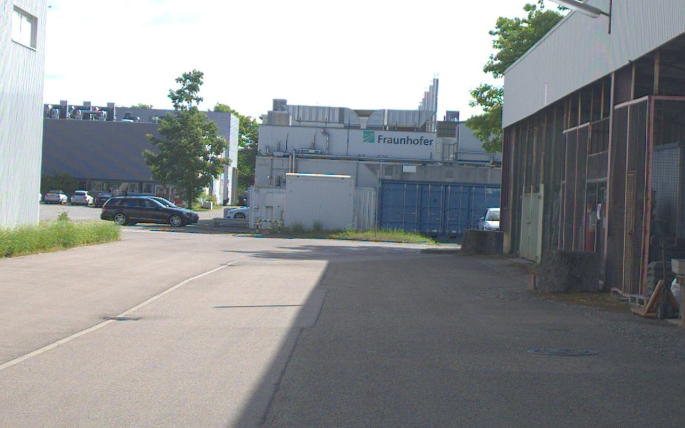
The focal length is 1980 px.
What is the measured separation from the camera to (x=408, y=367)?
18.1 meters

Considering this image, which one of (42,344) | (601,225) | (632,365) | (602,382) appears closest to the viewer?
(602,382)

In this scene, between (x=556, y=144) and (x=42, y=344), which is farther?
(x=556, y=144)

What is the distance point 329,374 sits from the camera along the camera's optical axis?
56.5ft

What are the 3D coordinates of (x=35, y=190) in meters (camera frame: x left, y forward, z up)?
(8.97, 57.65, 0.68)

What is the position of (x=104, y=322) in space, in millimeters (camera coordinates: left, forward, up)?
(2983, 24711, -1346)

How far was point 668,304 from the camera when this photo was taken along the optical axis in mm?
27002

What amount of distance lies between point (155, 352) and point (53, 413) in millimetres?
5756

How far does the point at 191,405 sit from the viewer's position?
47.6 feet

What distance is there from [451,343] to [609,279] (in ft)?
44.5

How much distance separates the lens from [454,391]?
52.2 feet

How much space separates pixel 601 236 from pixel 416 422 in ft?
90.7

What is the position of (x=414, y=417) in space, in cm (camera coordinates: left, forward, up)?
(-51, 1401, -143)

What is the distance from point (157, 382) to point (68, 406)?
1.96 m

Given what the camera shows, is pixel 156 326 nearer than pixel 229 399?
No

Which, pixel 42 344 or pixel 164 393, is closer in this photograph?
pixel 164 393

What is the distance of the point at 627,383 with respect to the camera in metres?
17.1

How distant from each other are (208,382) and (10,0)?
37440mm

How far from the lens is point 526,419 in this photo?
14114 mm

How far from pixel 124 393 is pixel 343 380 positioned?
2163 mm

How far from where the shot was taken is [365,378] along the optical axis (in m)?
17.0

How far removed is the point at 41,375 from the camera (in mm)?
16874

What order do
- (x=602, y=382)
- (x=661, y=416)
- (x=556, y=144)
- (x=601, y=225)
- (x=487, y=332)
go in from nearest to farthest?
(x=661, y=416)
(x=602, y=382)
(x=487, y=332)
(x=601, y=225)
(x=556, y=144)
